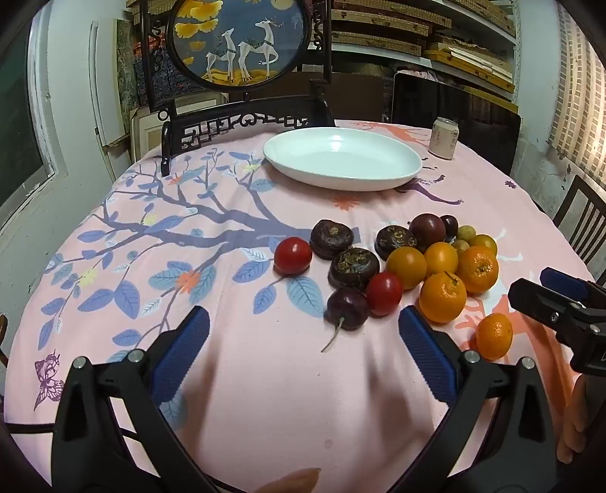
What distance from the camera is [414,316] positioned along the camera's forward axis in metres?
0.10

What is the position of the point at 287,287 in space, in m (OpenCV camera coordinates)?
(-0.012, 0.039, 0.189)

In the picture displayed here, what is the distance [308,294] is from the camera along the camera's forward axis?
0.18 meters

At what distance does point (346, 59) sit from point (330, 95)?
262 mm

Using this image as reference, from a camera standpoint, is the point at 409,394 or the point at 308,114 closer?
the point at 409,394

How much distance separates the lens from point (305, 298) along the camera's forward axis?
181mm

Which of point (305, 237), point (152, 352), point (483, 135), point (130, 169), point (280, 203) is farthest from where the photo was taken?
point (483, 135)

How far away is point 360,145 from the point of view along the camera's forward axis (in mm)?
423

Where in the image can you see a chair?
(583, 216)

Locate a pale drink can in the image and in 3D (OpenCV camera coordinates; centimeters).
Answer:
[444,137], at (31.4, -22.7, 41.0)

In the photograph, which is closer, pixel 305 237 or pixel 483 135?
pixel 305 237

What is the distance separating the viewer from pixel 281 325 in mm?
163

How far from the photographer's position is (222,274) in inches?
7.70

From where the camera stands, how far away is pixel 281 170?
0.961ft

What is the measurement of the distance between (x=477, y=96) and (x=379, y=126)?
100.1cm

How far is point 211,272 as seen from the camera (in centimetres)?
19.7

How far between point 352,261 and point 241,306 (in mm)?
95

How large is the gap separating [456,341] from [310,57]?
1.34m

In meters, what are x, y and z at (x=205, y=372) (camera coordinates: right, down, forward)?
(-0.067, 0.090, 0.130)

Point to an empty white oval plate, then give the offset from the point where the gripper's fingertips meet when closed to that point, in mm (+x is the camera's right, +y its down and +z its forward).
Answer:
[343, 158], offset (70, -174, 247)
